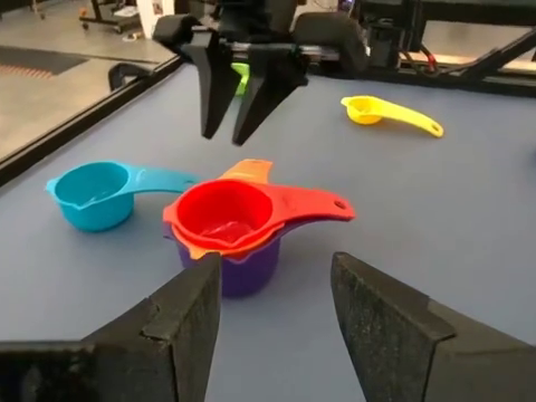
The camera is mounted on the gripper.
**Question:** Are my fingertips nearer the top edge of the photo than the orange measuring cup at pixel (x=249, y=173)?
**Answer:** No

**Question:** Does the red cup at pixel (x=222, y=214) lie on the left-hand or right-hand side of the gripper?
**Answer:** Left

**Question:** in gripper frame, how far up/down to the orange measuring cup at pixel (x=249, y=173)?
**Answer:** Down by 2.5 cm

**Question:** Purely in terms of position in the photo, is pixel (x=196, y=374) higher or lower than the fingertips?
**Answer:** Lower

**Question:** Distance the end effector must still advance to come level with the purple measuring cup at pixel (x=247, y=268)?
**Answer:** 12.8 cm

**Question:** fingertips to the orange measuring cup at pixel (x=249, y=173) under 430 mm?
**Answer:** Yes

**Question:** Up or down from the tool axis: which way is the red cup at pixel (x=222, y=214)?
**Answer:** Down

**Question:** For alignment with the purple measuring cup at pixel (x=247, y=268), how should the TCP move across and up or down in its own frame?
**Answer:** Left by 0.9 cm, then down by 7.4 cm

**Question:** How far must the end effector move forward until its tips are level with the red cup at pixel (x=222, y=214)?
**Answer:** 18.0 cm

